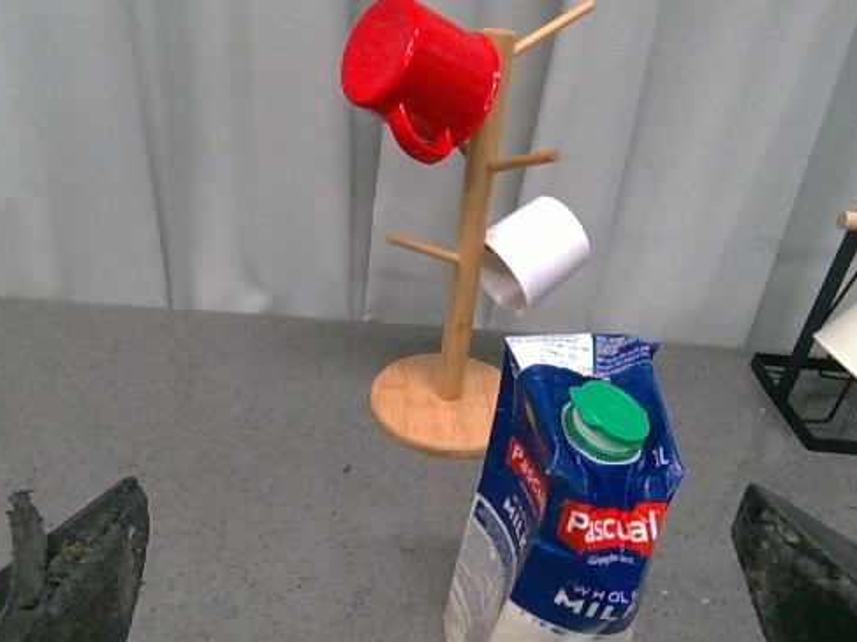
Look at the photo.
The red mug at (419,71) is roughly 4 inches across.
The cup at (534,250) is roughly 3 inches across.
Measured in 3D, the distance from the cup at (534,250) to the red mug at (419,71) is 7 inches.
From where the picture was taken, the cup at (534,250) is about 20 inches away.
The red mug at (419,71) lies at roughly 15 inches from the camera.
